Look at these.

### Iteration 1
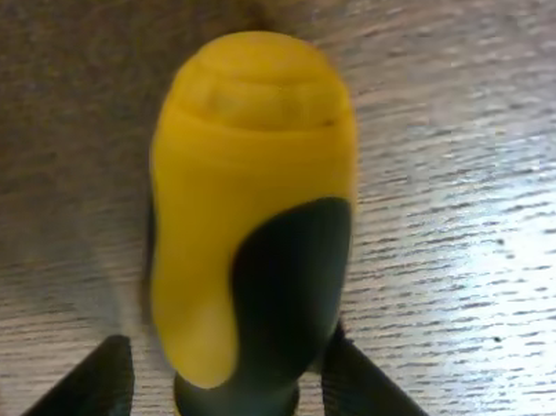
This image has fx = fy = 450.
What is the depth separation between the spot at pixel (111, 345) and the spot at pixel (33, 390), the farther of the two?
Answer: ~2.8 centimeters.
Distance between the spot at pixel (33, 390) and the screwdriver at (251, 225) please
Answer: ~8.7 centimeters.

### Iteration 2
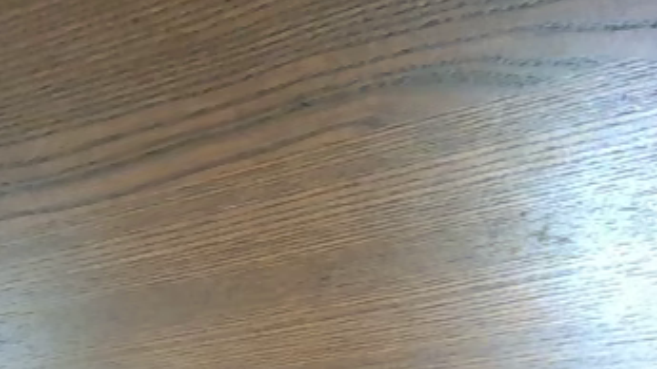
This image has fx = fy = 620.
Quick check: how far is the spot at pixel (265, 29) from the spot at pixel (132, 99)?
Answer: ~4.8 centimeters.
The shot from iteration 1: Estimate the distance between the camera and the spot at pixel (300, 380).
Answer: ~10.4 centimeters.

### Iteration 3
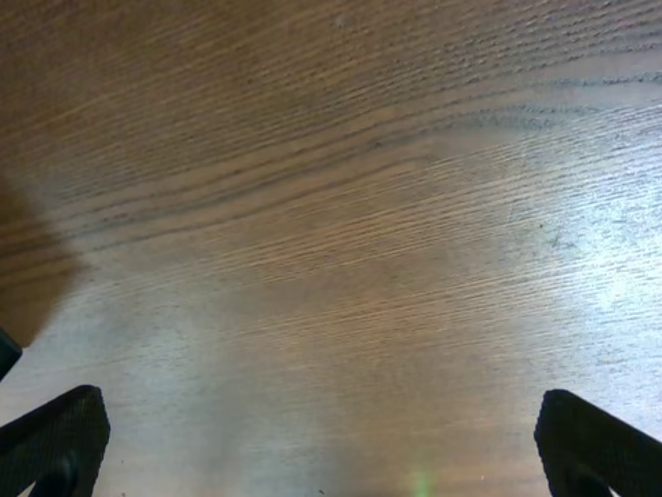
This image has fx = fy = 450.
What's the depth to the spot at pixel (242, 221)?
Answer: ~21.1 centimeters.
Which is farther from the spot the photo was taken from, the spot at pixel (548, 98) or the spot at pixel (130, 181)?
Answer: The spot at pixel (130, 181).
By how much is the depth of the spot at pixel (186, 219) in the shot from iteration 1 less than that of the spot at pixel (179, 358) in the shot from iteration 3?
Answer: 20.0 centimeters.
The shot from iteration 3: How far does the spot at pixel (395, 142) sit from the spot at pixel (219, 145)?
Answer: ~7.4 centimeters.
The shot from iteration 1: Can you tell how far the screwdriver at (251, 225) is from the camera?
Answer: ~6.8 centimeters.
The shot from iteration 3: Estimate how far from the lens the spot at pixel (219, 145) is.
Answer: ~19.0 centimeters.
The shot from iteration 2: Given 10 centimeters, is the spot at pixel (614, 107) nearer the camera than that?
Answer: No.
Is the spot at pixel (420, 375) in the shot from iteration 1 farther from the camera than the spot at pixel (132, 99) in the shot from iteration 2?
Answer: No.
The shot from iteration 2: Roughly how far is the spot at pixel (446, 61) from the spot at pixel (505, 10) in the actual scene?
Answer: ~2.0 centimeters.
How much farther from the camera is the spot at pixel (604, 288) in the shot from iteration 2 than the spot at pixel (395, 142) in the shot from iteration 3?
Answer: 5.0 centimeters.
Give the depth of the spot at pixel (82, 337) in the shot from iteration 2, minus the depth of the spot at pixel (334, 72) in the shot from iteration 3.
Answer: 7.0 centimeters.
